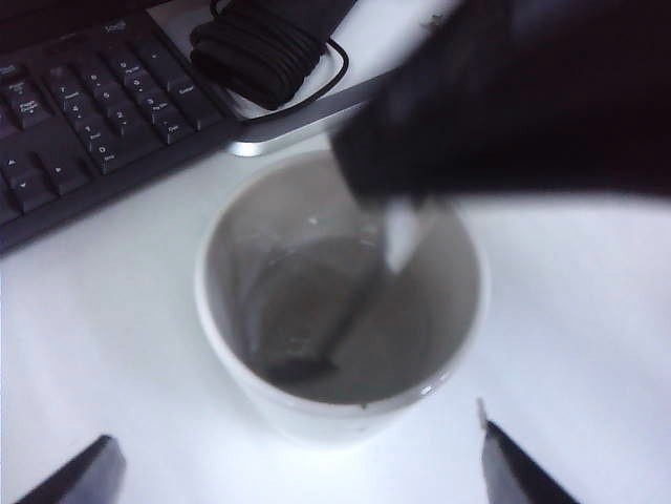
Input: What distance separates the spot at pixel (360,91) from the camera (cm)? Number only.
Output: 33.7
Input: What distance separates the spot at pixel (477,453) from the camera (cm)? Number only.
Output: 22.9
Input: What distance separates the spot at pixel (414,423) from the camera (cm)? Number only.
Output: 23.4
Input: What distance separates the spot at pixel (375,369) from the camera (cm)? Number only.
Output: 23.5
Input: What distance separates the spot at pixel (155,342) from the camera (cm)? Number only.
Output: 24.5
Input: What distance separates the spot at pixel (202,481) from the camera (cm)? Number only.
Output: 21.6
